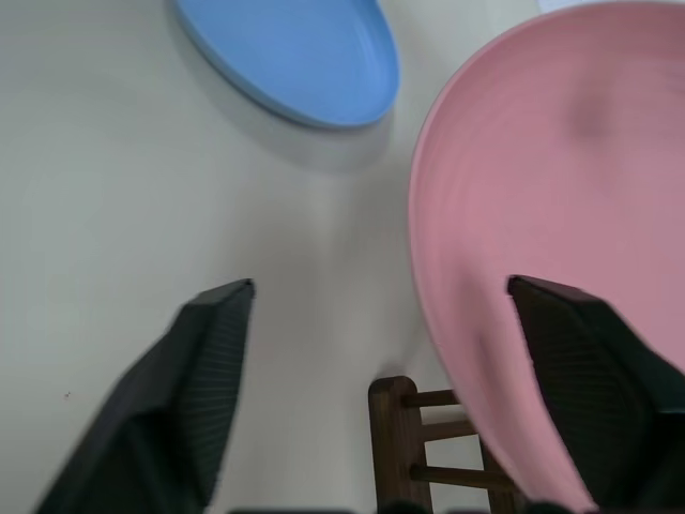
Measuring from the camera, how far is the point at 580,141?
0.510 ft

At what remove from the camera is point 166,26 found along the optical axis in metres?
0.228

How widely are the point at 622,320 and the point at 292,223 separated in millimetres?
188

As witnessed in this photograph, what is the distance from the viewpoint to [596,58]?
15.1 cm

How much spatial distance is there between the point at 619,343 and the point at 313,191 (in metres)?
0.206

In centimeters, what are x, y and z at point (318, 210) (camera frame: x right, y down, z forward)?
(-1.2, -2.8, 25.6)

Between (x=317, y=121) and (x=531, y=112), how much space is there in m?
0.146

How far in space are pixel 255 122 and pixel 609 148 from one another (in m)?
0.179

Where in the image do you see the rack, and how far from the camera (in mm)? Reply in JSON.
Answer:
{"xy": [412, 439], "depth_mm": 228}

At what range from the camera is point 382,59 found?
32.5cm

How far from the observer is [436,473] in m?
0.214

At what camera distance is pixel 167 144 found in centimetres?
20.9

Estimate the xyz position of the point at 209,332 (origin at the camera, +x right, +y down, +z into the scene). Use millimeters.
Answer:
(-22, 13, 72)

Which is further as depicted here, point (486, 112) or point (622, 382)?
point (486, 112)

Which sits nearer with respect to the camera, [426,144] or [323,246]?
[426,144]

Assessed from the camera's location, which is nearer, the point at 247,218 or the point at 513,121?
the point at 513,121

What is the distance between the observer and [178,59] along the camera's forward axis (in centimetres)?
22.6

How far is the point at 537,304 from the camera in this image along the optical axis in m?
0.090
